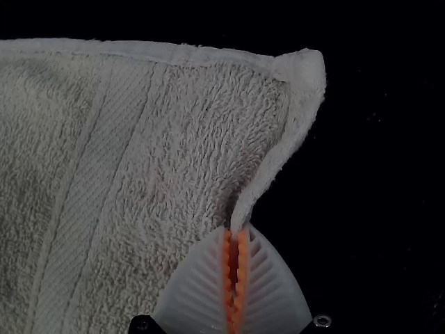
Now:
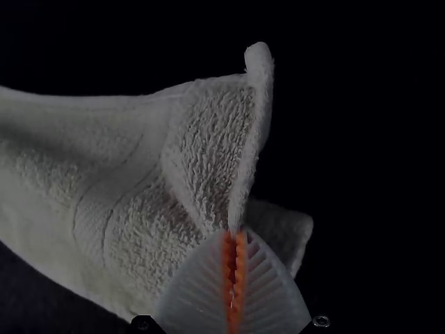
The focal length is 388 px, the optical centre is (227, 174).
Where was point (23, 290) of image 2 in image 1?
out of view
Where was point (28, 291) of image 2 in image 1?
out of view
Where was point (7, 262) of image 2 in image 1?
out of view
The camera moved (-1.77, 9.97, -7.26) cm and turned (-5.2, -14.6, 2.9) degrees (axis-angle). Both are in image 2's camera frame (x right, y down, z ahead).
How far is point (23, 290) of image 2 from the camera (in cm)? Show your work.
Match in image 1: out of view, so can't triangulate
Depth by eye ≈ 27.9 cm
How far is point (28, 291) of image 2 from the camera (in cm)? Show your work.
Match in image 1: out of view, so can't triangulate
Depth by eye ≈ 27.6 cm
